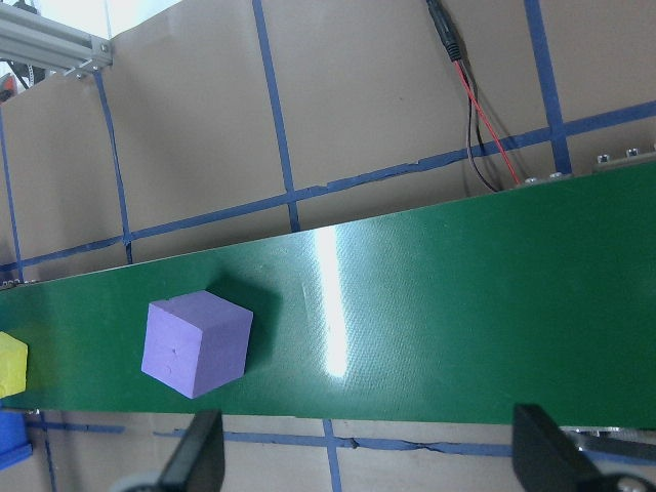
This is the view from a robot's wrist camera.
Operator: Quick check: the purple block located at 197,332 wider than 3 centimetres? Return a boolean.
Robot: true
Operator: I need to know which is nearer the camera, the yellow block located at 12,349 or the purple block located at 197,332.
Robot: The purple block is the nearer one.
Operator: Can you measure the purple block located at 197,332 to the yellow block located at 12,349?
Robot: 35.6 centimetres or so.
